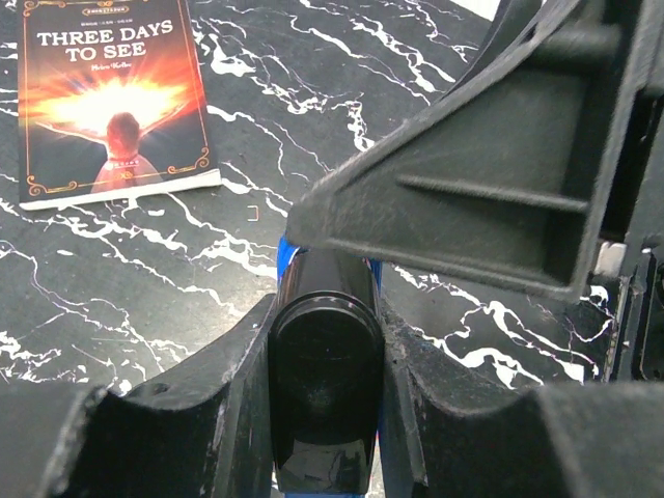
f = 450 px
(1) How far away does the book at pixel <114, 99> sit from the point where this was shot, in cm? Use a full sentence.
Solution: The estimated depth of the book at pixel <114, 99> from the camera is 36.7 centimetres.
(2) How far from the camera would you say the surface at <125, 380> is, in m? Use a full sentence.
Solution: The distance from the camera to the surface at <125, 380> is 0.295 metres.
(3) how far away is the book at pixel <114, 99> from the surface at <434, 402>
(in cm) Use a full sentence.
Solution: The real-world distance between the surface at <434, 402> and the book at pixel <114, 99> is approximately 38.7 centimetres.
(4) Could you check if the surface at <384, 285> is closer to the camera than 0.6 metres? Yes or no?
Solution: yes
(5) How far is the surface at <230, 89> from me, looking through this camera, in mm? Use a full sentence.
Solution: Measured from the camera, the surface at <230, 89> is 407 millimetres away.
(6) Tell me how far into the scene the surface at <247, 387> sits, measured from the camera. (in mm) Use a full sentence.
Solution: The distance between the lens and the surface at <247, 387> is 88 millimetres.
